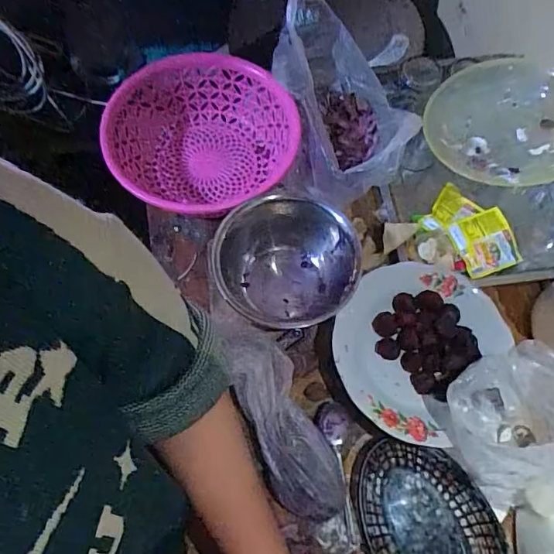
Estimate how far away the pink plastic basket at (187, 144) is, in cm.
73.6
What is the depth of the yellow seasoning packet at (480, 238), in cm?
70.1
